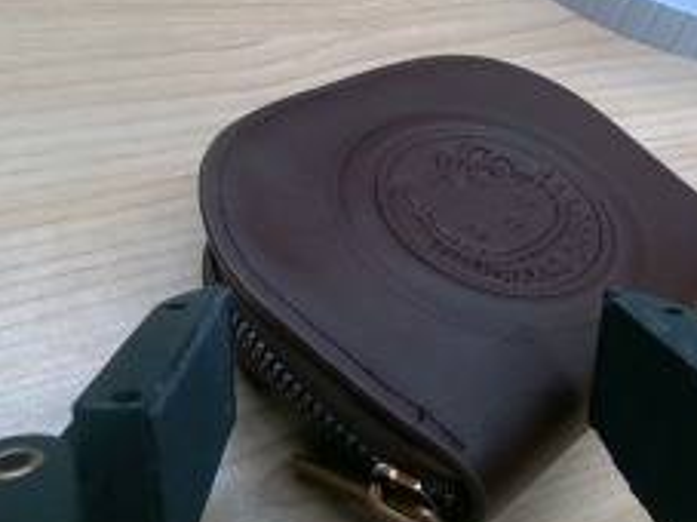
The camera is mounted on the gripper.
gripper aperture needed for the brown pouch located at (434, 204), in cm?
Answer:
8.4 cm wide.
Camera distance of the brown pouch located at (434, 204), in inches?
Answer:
5.1 in from the camera.
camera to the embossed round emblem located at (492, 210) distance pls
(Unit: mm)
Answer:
132 mm, roughly.
